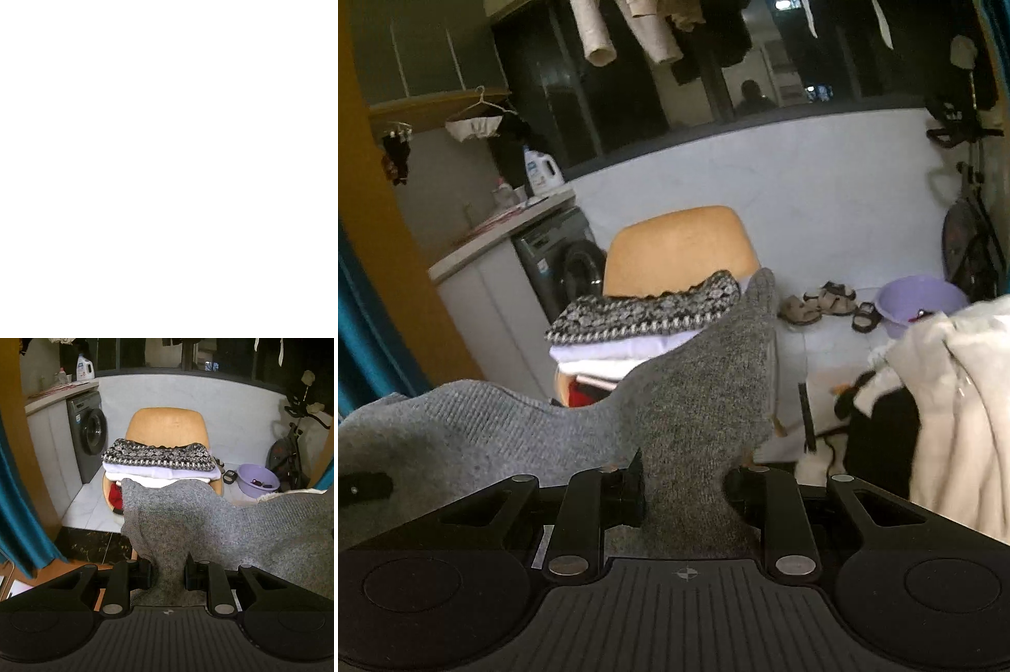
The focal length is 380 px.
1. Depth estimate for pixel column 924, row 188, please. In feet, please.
5.0 feet or so.
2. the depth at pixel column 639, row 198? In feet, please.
Pixel column 639, row 198 sits about 6.7 feet away.
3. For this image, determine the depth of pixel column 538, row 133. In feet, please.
Close to 5.8 feet.
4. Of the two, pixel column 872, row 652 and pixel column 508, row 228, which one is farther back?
Pixel column 508, row 228 is the more distant one.
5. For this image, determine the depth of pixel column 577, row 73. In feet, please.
Roughly 5.2 feet from the viewpoint.
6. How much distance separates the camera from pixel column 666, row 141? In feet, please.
5.8 feet from the camera.
